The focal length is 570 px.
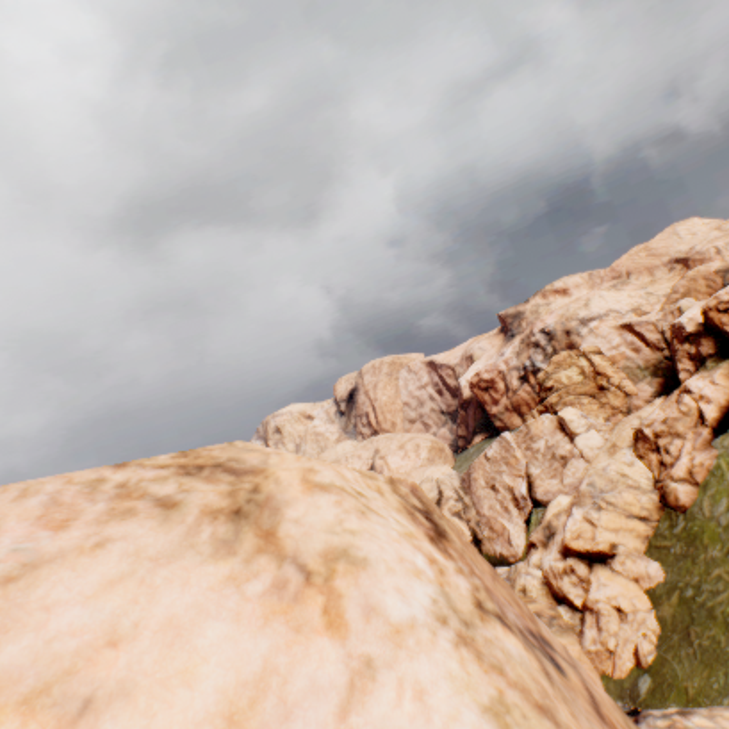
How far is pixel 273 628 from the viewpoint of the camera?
10.1 ft

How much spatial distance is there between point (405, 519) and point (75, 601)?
86.6 inches

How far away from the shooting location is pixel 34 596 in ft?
9.92

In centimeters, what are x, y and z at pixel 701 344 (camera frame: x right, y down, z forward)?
(2252, -135, 3643)

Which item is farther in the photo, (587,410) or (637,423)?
(587,410)

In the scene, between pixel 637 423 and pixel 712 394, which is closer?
pixel 712 394

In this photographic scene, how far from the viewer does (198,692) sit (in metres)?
2.72

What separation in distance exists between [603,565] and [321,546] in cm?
3458

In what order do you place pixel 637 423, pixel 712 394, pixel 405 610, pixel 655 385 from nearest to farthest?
pixel 405 610 → pixel 712 394 → pixel 637 423 → pixel 655 385

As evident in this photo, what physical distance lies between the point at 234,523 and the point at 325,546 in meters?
0.58

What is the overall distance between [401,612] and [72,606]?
1653mm

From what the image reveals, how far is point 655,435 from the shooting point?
35.8 meters

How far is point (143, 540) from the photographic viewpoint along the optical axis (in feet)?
11.3

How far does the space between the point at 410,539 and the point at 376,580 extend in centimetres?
69

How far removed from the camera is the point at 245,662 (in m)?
2.88

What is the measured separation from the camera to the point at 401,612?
3.29m

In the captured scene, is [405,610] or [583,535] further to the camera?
[583,535]

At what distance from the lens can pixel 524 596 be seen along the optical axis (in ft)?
115

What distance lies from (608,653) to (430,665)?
31927mm

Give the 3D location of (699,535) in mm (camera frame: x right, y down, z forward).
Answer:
(17571, 8836, 29518)

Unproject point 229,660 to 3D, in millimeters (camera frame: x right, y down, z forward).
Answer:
(-615, 1364, 2875)

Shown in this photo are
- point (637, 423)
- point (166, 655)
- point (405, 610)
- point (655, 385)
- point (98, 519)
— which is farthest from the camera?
point (655, 385)

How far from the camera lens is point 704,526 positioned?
1162 inches
